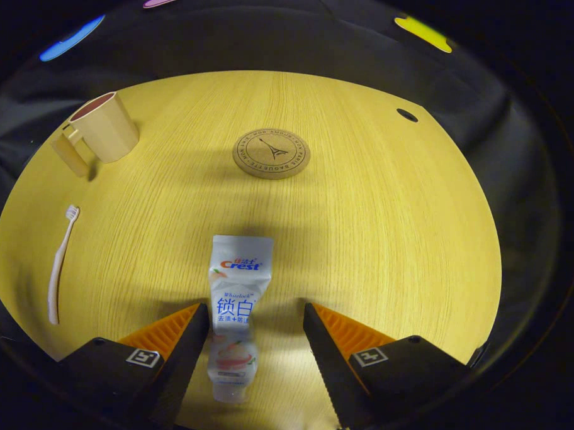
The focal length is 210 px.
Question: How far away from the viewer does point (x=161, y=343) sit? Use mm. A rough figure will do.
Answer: Roughly 71 mm

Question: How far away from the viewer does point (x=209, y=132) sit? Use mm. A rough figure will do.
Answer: Roughly 242 mm

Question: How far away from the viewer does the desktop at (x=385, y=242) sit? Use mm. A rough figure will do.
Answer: Roughly 195 mm

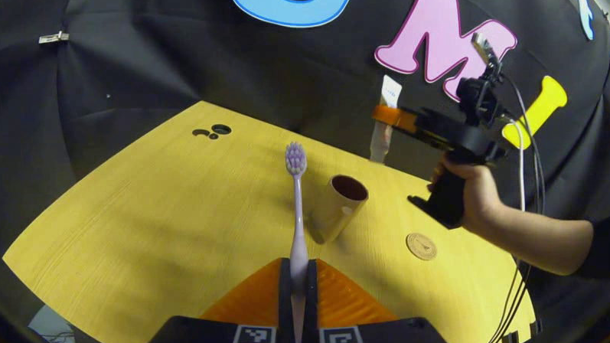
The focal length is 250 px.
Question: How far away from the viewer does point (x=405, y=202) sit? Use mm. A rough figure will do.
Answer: Roughly 627 mm

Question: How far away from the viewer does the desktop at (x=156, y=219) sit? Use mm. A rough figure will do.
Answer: Roughly 322 mm

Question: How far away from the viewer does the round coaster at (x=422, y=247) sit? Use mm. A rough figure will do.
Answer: Roughly 486 mm

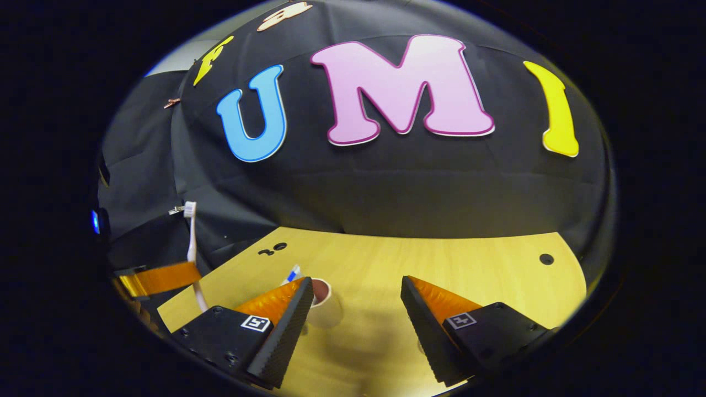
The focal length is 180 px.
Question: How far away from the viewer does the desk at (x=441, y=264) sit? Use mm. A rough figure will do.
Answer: Roughly 378 mm

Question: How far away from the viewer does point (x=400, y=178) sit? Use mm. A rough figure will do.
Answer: Roughly 403 mm

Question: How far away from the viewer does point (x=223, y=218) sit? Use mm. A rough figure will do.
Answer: Roughly 667 mm

